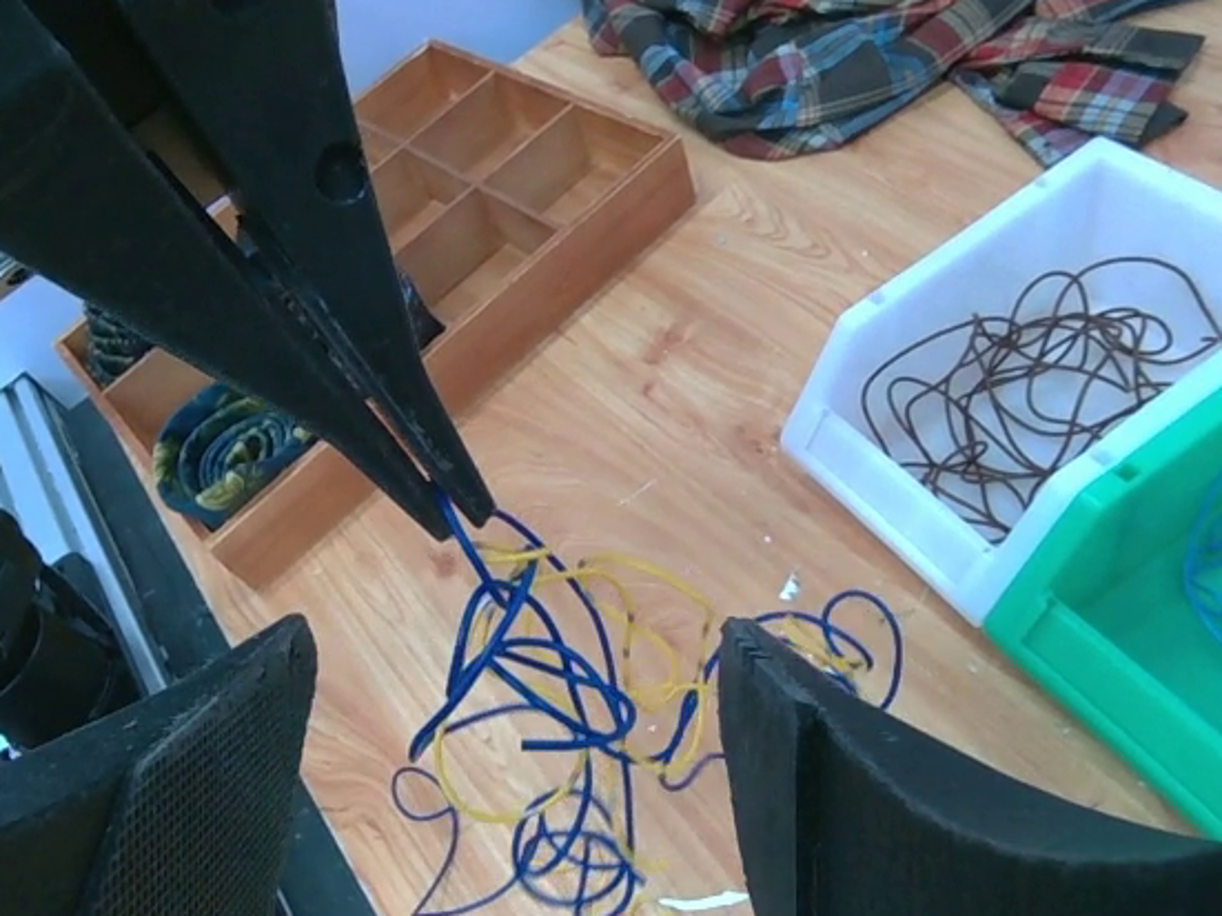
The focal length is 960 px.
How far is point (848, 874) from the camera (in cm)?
8.4
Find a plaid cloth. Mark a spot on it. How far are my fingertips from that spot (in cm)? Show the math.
Where the fingertips would meet: at (518, 641), depth ≈ 14.9 cm
Plaid cloth: at (783, 67), depth ≈ 58.2 cm
Forward = object depth - fingertip depth = 58.2 - 14.9 = 43.3 cm
Right of the fingertips ≈ 14.5 cm
Down from the fingertips ≈ -29.4 cm
Total distance = √(forward² + right² + down²) = √(43.3² + 14.5² + (-29.4)²) = 54.3 cm
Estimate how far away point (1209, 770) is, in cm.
29.7
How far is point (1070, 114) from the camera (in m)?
0.51
